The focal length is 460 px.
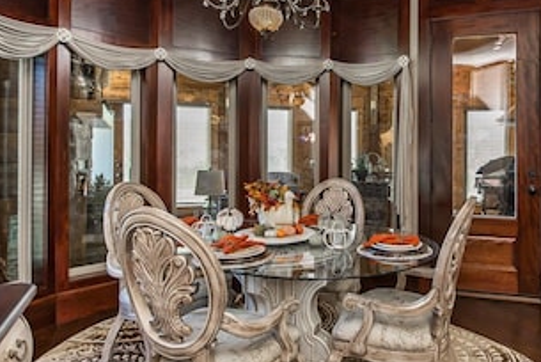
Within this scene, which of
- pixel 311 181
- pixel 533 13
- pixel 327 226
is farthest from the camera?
pixel 311 181

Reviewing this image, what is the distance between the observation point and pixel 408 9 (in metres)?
4.20

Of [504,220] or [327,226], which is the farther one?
[504,220]

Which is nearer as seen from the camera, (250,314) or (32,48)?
(250,314)

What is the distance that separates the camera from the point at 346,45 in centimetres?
451

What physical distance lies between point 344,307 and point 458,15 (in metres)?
3.02

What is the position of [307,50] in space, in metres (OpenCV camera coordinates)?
(0.40, -1.31, 4.60)

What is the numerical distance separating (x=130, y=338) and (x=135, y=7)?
266 centimetres

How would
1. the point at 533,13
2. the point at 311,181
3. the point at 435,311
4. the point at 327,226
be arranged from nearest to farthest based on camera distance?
the point at 435,311, the point at 327,226, the point at 533,13, the point at 311,181

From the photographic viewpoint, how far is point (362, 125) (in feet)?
15.2

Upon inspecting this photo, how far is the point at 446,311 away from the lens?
208 centimetres

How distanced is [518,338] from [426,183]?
162 cm

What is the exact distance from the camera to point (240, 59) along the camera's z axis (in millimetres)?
4618

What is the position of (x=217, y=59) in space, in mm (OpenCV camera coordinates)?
(-458, -1166, 4547)

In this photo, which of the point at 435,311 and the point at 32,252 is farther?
the point at 32,252

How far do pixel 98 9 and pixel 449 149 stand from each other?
10.5ft

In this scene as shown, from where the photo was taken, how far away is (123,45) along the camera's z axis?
13.6 ft

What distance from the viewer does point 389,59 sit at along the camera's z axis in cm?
427

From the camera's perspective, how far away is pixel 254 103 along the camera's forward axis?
4.66 metres

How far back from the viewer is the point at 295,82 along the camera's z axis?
460 centimetres

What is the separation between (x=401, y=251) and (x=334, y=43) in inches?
110

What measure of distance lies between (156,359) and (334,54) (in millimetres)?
3368

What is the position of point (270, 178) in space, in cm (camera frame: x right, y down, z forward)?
(5, -4, 487)
